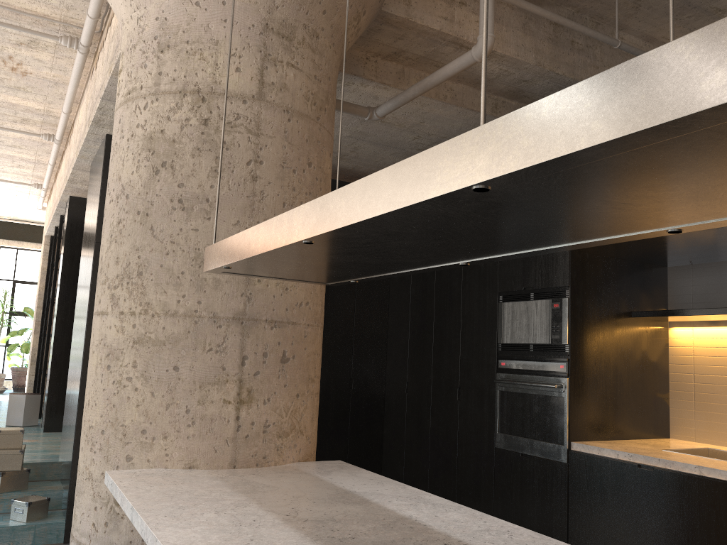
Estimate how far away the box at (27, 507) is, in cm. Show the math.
Edges: (11, 508), (48, 508)
True span: about 26.8 cm
Apparent span = 48 - 11 = 37 px
Focal length: about 630 px
Distance = focal length * true span / apparent span = 630 * 26.8 / 37 = 456.3 cm
